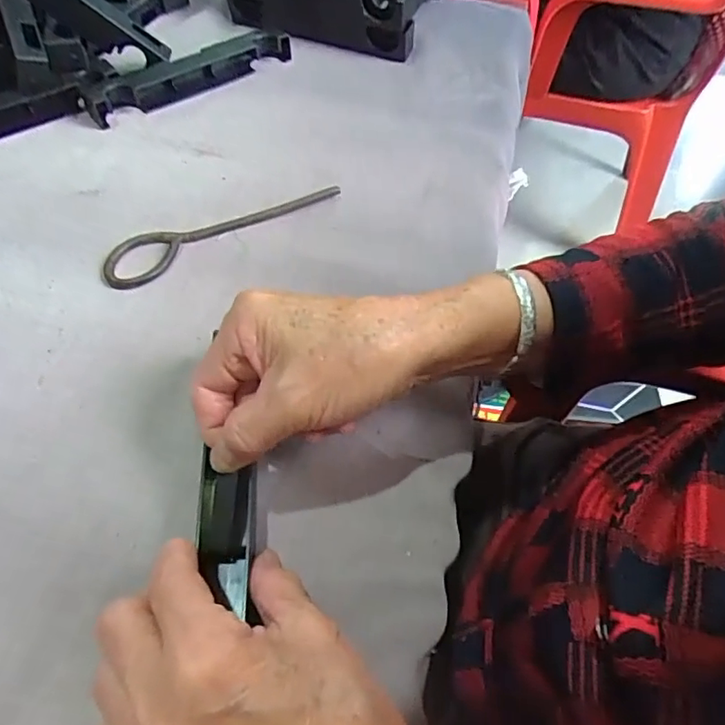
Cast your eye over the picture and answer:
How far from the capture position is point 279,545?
0.902 ft

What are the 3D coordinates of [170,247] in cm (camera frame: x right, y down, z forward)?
(-13.4, -8.0, 38.7)

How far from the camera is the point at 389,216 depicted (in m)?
0.429

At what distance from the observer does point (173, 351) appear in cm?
33.9

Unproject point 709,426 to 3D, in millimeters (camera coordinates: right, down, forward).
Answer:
(167, 31, 266)

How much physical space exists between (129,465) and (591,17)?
0.859 m

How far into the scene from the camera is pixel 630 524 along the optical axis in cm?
24.3

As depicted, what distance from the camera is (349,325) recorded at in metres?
0.233

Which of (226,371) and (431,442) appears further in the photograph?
(431,442)

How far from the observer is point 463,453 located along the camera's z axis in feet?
1.021

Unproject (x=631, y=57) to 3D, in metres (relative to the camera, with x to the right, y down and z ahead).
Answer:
(0.417, -0.473, 0.859)

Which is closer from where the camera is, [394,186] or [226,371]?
[226,371]

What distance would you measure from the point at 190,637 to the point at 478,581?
216 millimetres

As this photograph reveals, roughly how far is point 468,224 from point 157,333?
24.7cm

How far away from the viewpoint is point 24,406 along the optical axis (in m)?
0.315

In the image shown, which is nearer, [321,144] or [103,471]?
[103,471]

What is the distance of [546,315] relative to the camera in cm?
26.9

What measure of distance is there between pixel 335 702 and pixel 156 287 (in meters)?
0.276

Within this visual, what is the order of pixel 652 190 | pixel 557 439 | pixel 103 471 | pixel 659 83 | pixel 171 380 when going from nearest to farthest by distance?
pixel 103 471 → pixel 171 380 → pixel 557 439 → pixel 659 83 → pixel 652 190

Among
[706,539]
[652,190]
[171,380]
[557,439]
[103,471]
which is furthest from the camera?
[652,190]

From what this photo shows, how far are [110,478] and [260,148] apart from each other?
11.31 inches

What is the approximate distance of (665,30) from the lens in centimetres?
82.5

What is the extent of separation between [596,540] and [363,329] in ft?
0.499
